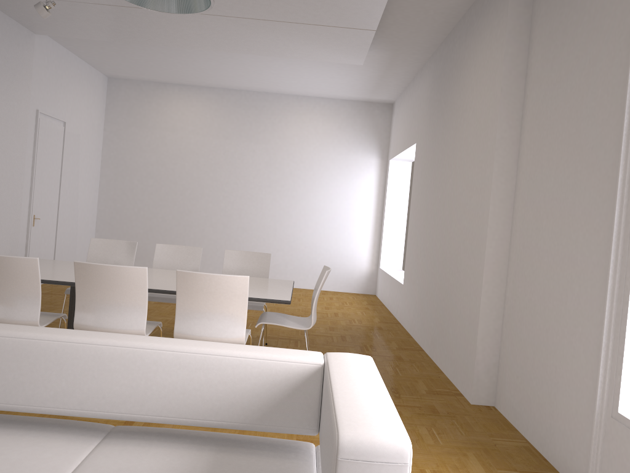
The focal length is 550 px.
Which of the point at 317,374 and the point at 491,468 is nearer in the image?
the point at 317,374

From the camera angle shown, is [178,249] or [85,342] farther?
[178,249]

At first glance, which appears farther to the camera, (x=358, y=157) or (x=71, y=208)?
(x=358, y=157)

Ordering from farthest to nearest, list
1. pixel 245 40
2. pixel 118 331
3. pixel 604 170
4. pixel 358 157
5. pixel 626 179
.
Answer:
pixel 358 157, pixel 245 40, pixel 118 331, pixel 604 170, pixel 626 179

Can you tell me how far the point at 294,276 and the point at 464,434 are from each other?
6529 mm

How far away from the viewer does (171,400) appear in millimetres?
1866

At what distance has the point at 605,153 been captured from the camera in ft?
9.75

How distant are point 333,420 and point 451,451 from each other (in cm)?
227

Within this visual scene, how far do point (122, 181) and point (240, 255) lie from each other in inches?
205

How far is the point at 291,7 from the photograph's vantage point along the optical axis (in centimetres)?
525

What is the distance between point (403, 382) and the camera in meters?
4.68

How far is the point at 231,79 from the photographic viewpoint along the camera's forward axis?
9.17m

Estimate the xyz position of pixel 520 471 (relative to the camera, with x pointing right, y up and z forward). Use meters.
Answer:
(1.18, -1.41, 3.12)

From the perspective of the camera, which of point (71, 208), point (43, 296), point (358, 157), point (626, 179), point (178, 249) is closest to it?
point (626, 179)

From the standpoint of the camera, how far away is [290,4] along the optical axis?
5.15m

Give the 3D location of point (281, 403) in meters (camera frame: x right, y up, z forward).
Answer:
(-0.12, -0.61, 1.88)

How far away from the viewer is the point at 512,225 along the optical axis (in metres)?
4.19

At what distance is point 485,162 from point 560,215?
1.09m

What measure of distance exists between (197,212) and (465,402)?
6751 mm

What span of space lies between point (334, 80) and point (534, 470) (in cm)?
665

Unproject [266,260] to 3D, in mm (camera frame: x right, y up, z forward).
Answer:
(-492, -364, 5556)

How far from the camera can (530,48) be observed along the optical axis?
13.6 ft

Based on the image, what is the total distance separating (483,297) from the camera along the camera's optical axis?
4.23 meters
